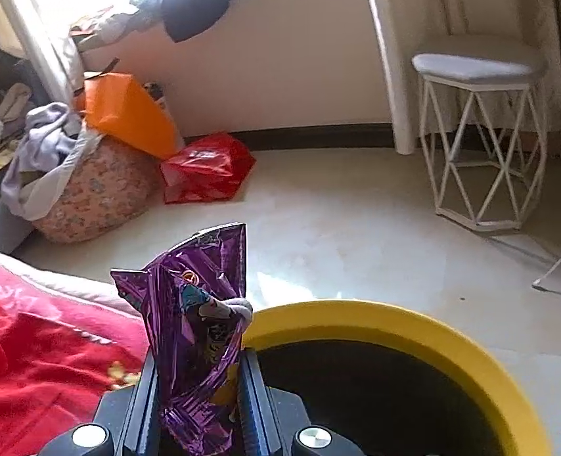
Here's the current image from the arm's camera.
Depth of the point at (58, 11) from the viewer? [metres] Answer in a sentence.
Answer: The camera is 1.54 meters from the point at (58, 11).
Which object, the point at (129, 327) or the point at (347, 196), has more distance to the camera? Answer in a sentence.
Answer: The point at (347, 196) is farther.
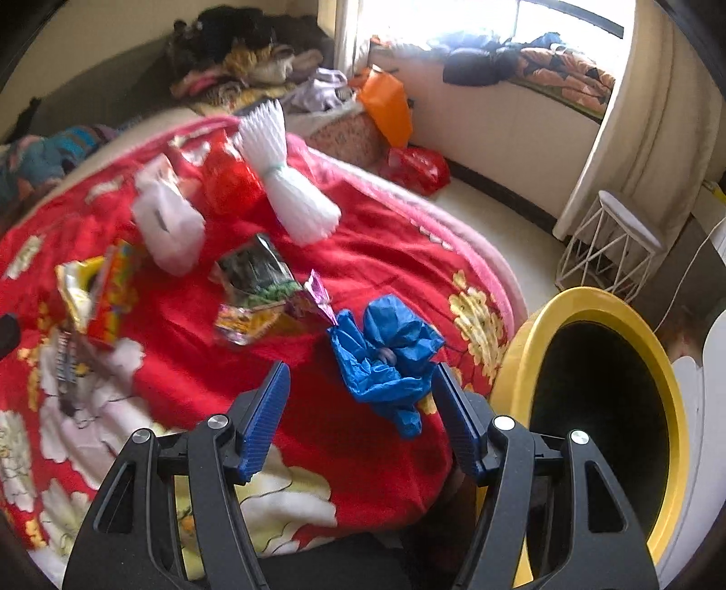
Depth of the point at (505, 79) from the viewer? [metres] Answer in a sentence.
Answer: The camera is 0.84 meters from the point at (505, 79).
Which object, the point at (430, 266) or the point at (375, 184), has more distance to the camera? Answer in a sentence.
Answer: The point at (375, 184) is farther.
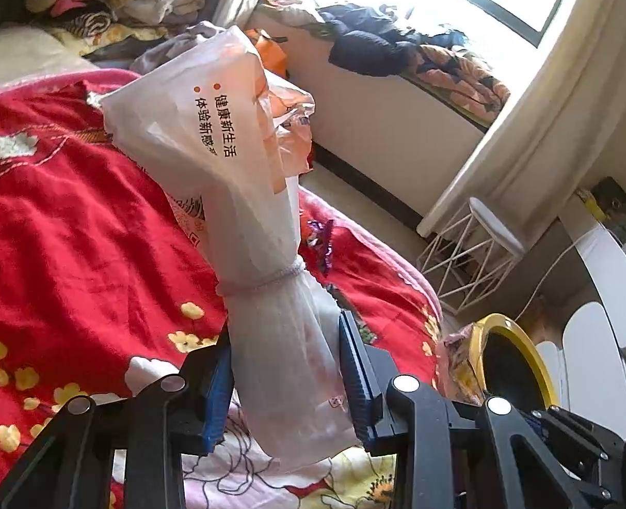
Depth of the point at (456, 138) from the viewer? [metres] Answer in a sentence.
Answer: The camera is 1.33 meters from the point at (456, 138).
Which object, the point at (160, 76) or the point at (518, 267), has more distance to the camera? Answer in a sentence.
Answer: The point at (518, 267) is farther.
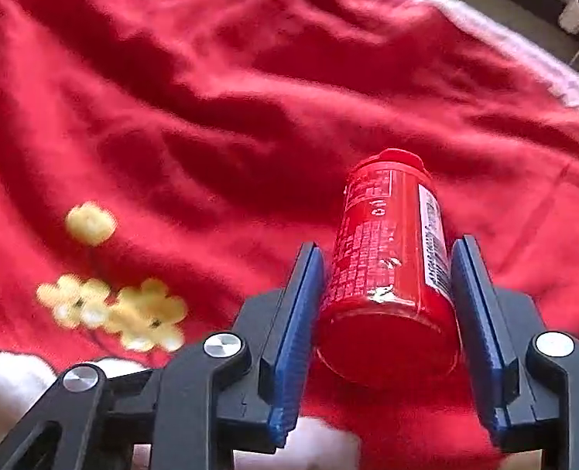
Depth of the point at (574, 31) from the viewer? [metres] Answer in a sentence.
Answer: The camera is 0.99 meters from the point at (574, 31).
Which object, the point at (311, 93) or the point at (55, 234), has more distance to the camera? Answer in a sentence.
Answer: The point at (311, 93) is farther.
